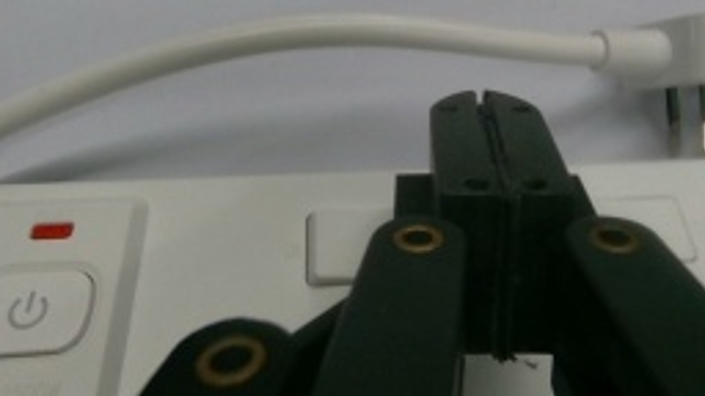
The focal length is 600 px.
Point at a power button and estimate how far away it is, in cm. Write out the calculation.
Pixel: (31, 306)
Edges: (26, 272), (31, 354)
Apparent span = √((31 - 26)² + (354 - 272)²) = 82 px
Real span ≈ 1.3 cm
Distance = focal length · real span / apparent span = 600 · 1.3 / 82 = 9.5 cm
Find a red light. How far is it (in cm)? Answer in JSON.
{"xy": [48, 229], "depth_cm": 10.3}
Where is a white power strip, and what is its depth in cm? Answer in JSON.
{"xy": [89, 268], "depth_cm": 10.1}
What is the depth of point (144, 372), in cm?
9.4
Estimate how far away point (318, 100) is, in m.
0.158
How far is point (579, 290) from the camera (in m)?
0.069
